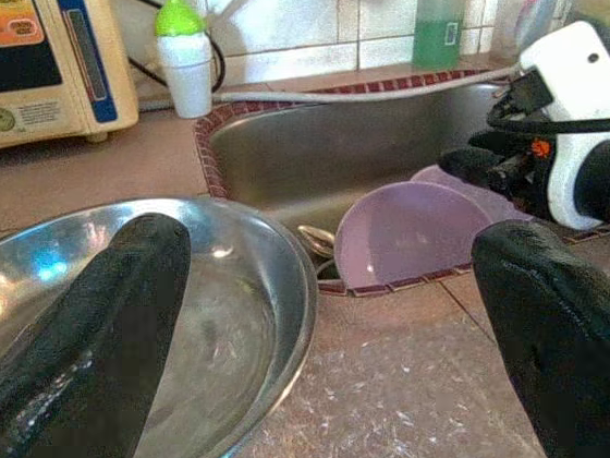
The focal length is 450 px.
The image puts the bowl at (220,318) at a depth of 8 inches.
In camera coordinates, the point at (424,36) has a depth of 22 inches.
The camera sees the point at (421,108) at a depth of 21 inches.
